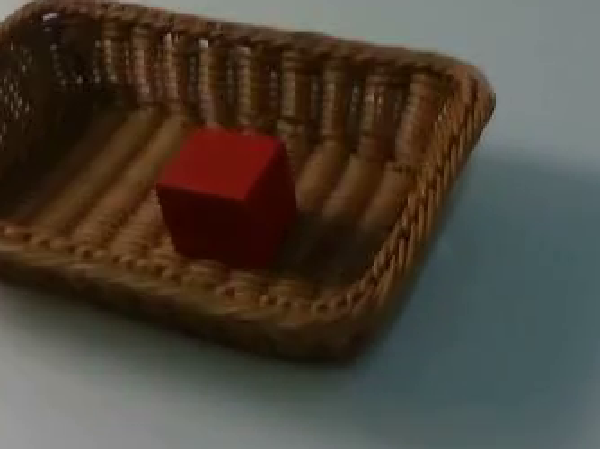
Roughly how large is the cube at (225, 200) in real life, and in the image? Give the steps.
True span: about 6.8 cm
Endpoints: (213, 261), (239, 131)
Apparent span = sqrt((239 - 213)^2 + (261 - 131)^2) = 133 px
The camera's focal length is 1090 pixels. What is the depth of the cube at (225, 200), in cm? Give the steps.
Distance from the camera = focal length * true span / apparent span = 1090 * 6.8 / 133 = 55.7 cm
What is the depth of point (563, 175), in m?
0.602
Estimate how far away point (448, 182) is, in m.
0.512
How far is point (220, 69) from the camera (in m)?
0.622
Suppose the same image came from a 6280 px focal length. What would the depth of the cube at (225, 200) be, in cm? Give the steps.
Distance from the camera = focal length * true span / apparent span = 6280 * 6.8 / 133 = 321.1 cm
